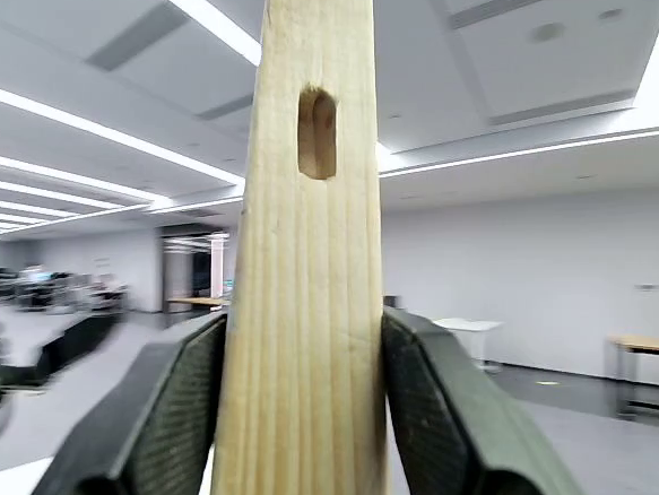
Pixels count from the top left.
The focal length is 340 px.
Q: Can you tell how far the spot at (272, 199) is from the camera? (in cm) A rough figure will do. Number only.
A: 9
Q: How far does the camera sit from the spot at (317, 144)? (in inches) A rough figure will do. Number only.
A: 4
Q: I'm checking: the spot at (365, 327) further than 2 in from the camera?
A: Yes
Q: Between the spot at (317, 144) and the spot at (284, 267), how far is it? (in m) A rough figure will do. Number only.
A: 0.04
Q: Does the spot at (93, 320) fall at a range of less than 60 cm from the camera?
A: Yes
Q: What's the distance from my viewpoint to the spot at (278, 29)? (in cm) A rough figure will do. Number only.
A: 10
